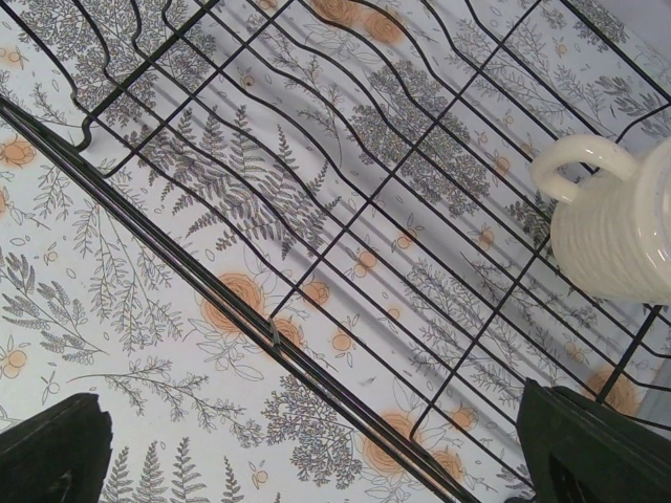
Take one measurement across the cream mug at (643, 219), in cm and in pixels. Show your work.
Real size ≈ 8.6 cm
Edge pixels: (643, 156), (643, 302)
Apparent size = 302 − 156 = 146 px
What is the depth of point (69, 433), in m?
0.082
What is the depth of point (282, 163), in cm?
29.0
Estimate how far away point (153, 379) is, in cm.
29.2
